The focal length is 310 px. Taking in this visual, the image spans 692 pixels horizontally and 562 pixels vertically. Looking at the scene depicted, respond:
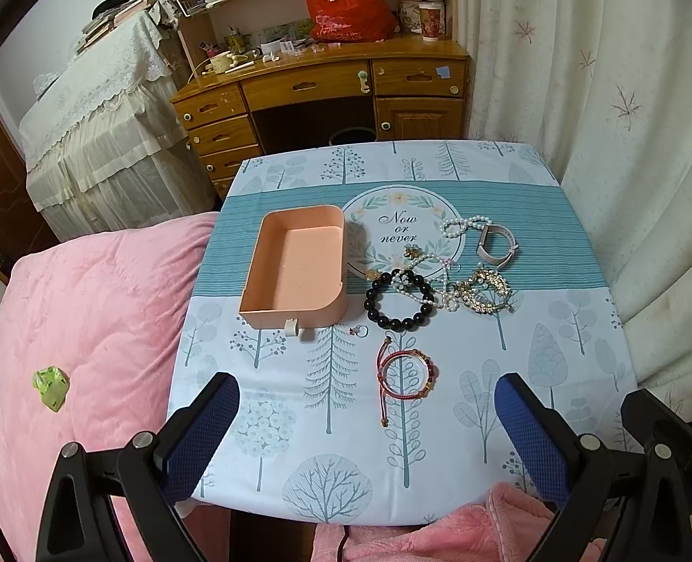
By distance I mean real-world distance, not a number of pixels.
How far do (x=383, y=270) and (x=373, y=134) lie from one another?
118.7 cm

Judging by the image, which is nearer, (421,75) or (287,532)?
(287,532)

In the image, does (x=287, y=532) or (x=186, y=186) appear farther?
(x=186, y=186)

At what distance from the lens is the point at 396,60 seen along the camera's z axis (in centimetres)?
83.0

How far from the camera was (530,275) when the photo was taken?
0.377 metres

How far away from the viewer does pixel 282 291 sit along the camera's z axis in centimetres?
42.3

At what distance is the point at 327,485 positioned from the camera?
0.280 metres

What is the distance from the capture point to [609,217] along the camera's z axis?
34.3 cm

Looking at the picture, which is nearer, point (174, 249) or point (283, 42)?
point (174, 249)

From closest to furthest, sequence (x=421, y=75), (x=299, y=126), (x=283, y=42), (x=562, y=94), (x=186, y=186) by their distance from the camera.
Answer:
(x=562, y=94), (x=421, y=75), (x=283, y=42), (x=186, y=186), (x=299, y=126)

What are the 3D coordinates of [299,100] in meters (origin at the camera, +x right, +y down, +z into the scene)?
(-0.183, -0.681, 0.998)

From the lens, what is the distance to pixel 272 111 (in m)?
1.185

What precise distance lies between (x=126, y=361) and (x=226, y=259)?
0.377 meters

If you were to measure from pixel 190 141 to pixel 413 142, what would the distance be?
1.079 metres

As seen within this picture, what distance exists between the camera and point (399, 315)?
0.379 m

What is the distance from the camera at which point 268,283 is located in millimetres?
426

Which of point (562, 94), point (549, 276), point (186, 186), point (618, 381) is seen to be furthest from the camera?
point (186, 186)

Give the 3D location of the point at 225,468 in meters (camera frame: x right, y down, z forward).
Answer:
(-0.152, 0.227, 0.301)

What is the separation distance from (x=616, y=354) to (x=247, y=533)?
1.040 m

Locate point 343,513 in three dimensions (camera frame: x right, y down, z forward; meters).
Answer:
(-0.007, 0.250, 0.260)

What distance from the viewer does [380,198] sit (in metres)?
0.497

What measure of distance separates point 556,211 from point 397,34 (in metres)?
1.095

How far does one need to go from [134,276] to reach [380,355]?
2.285ft
